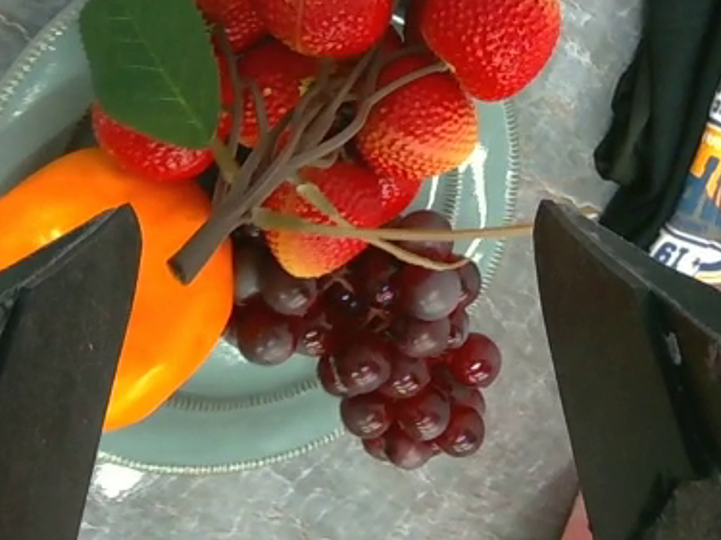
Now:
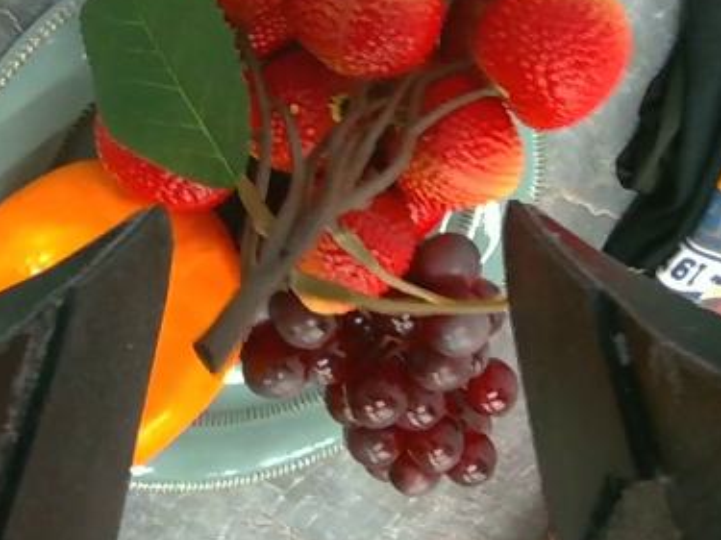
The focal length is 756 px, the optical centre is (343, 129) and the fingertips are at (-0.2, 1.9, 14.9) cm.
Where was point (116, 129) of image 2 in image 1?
[108, 106]
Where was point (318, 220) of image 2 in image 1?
[279, 168]
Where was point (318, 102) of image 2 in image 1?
[288, 85]
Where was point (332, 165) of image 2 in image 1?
[294, 128]
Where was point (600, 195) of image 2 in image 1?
[582, 187]
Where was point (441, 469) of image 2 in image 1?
[429, 437]
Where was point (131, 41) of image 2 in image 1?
[120, 33]
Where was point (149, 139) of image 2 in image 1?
[136, 112]
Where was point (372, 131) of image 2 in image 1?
[332, 103]
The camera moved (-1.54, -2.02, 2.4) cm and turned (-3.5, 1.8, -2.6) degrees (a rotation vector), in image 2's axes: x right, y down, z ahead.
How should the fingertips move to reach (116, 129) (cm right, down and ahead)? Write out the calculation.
In image 1: (108, 106)
Lens distortion: small
Corrected for the turn = (108, 106) rotated by (3.5, -1.8, 2.6) degrees = (83, 48)
Shift in y = 48 - 129 = -81 px
Pixels from centre = 48 - 129 = -81 px
Depth = (focal length * move down - pixels from centre * move ahead) / shift = (756 * (-2.02) - (-81) * 2.4) / (-81) = (-1527.12 - (-194.4)) / (-81) = -1332.72 / (-81) = 16.5 cm
Right of the camera = (x - centre x) * depth / focal length = (116 - 343) * 16.5 / 756 = -5.0 cm
Down from the camera = (y - centre y) * depth / focal length = (129 - 129) * 16.5 / 756 = 0.0 cm
From the fingertips = (right, down, depth) - fingertips = (-5.0, 0.0, 16.5) - (-0.2, 1.9, 14.9) = (-4.8, -1.9, 1.6) cm
If I closed now, would that point be between the fingertips? no
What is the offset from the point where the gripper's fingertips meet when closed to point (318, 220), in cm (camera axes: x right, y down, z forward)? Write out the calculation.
In image 1: (279, 168)
Lens distortion: small
Corrected for the turn = (279, 168) rotated by (3.5, -1.8, 2.6) degrees = (254, 118)
Shift in y = 118 - 220 = -102 px
Pixels from centre = 118 - 129 = -11 px
Depth = (focal length * move down - pixels from centre * move ahead) / shift = (756 * (-2.02) - (-11) * 2.4) / (-102) = (-1527.12 - (-26.4)) / (-102) = -1500.72 / (-102) = 14.7 cm
Right of the camera = (x - centre x) * depth / focal length = (318 - 343) * 14.7 / 756 = -0.5 cm
Down from the camera = (y - centre y) * depth / focal length = (220 - 129) * 14.7 / 756 = 1.8 cm
From the fingertips = (right, down, depth) - fingertips = (-0.5, 1.8, 14.7) - (-0.2, 1.9, 14.9) = (-0.3, -0.1, -0.2) cm
If I closed now, would that point be between the fingertips? yes
